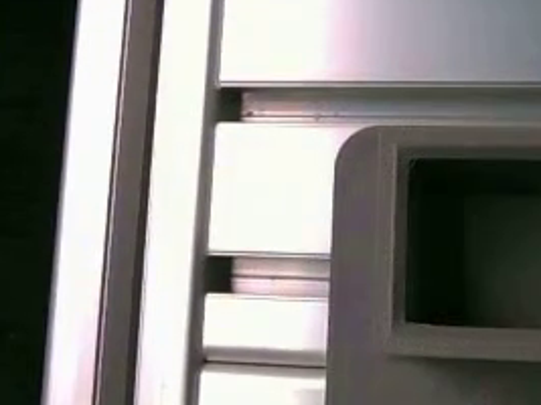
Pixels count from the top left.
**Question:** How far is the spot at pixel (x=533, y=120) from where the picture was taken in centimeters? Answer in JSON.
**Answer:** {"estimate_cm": 16.4}

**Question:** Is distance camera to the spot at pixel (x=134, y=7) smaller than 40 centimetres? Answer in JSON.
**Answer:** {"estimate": true}

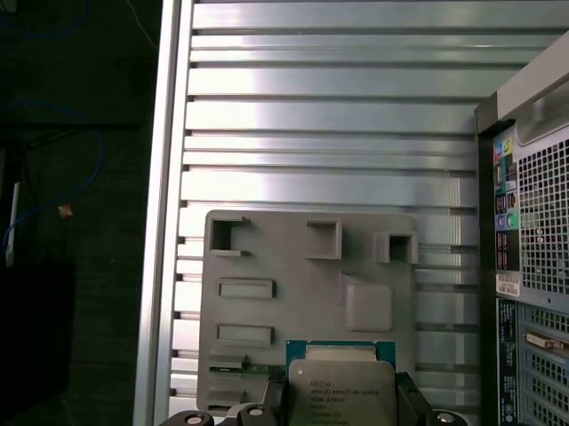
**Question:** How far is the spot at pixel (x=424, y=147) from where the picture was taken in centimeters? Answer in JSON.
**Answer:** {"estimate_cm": 36.8}

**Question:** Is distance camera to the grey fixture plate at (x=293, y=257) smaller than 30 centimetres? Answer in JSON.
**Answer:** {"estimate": false}

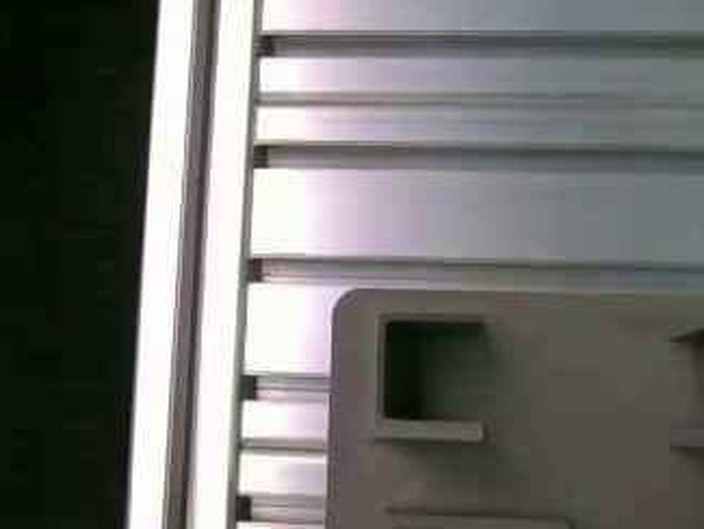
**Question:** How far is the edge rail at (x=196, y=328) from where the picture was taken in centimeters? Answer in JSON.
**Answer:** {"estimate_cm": 28.8}

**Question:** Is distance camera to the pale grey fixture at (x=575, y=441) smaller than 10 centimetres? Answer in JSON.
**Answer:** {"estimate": false}

